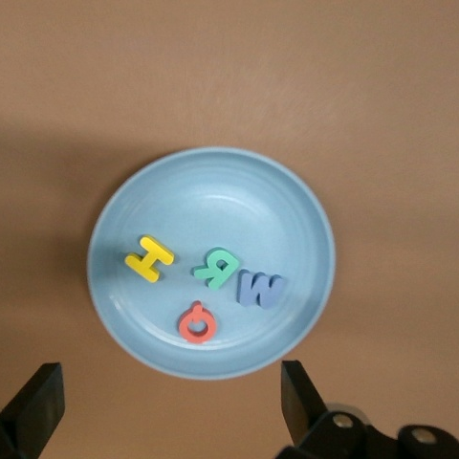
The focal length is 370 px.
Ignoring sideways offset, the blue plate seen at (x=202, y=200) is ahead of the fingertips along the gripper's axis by 0.14 m.
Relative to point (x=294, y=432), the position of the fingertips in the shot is higher.
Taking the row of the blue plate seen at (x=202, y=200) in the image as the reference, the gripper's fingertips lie below it.
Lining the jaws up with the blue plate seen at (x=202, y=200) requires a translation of 0.02 m right and 0.07 m up.
